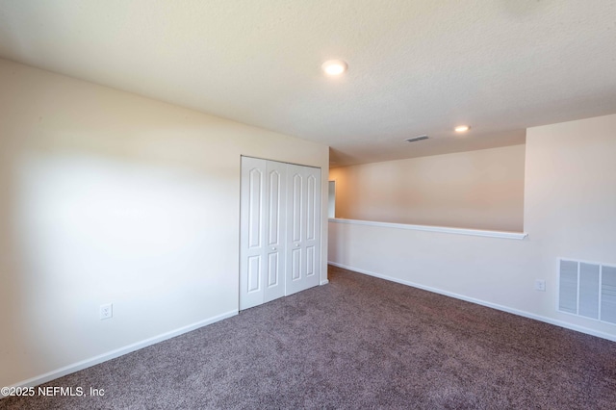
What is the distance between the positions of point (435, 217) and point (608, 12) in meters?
4.02

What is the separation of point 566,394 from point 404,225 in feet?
8.56

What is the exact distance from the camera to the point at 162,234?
239 centimetres

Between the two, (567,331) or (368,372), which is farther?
(567,331)

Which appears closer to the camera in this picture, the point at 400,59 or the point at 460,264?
the point at 400,59

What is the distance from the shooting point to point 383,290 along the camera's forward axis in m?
3.82

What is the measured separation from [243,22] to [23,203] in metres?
2.05

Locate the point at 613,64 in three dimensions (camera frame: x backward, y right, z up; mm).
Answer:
(-1642, 2104, 964)

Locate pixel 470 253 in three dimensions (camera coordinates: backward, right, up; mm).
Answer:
(-3465, 2357, -706)

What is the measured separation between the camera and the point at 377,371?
1996mm

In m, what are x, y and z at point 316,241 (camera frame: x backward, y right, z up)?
(-3.96, 0.14, -0.60)

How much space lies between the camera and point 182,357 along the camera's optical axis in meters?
2.15

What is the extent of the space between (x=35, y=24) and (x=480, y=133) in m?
4.36

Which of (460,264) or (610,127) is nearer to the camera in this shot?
(610,127)

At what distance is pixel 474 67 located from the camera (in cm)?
170

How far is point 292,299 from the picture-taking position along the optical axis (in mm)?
3432

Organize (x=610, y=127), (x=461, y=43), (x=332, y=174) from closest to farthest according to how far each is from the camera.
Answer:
(x=461, y=43), (x=610, y=127), (x=332, y=174)

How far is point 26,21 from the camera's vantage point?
1329 millimetres

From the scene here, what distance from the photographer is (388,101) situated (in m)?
2.30

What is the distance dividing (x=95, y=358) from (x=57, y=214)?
127 centimetres

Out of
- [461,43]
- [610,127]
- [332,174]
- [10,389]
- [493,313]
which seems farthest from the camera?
[332,174]

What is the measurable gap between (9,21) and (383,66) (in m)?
2.24

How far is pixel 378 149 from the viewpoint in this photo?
4.36 m
